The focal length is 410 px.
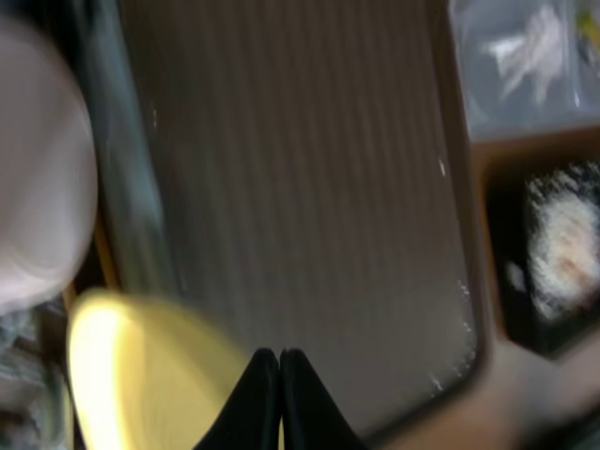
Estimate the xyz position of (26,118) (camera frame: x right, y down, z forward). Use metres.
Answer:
(-0.088, -0.034, 0.124)

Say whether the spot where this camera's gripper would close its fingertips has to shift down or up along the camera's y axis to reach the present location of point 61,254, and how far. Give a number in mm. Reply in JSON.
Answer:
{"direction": "up", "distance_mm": 23}

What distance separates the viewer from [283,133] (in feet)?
1.004

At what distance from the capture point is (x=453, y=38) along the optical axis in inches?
15.63

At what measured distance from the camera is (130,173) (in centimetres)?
15.9

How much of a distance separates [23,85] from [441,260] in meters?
0.356

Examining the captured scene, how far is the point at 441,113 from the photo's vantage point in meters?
0.393

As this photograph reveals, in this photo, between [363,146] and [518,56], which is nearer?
[363,146]

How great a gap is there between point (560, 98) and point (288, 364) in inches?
18.18

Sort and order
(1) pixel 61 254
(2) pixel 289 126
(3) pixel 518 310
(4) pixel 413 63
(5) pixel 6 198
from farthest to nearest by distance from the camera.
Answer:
(3) pixel 518 310 > (4) pixel 413 63 > (2) pixel 289 126 > (1) pixel 61 254 > (5) pixel 6 198

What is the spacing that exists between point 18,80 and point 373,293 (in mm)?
289

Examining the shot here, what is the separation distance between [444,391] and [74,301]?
0.334 meters

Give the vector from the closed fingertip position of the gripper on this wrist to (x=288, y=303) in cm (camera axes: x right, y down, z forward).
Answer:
(-0.2, 2.4, 20.9)

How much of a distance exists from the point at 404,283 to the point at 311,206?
116 mm

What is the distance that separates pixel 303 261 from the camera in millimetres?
312

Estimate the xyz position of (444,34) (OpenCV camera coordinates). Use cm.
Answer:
(13.6, -18.0, 39.1)

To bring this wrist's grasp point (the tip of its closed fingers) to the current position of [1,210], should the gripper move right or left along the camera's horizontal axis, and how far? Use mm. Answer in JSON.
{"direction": "left", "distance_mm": 86}

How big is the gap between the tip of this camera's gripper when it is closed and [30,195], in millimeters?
98

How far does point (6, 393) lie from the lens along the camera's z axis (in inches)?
8.21

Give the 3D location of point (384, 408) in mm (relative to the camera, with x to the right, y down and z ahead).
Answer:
(72, 157, 353)

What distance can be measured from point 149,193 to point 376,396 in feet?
0.905

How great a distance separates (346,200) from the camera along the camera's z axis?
335 millimetres

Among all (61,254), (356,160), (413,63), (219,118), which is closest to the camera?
(61,254)

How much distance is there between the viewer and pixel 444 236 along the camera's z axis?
15.46 inches

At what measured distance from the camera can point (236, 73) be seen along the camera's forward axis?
28.7 centimetres

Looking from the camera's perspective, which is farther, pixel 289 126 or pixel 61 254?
pixel 289 126

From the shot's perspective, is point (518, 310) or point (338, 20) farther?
point (518, 310)
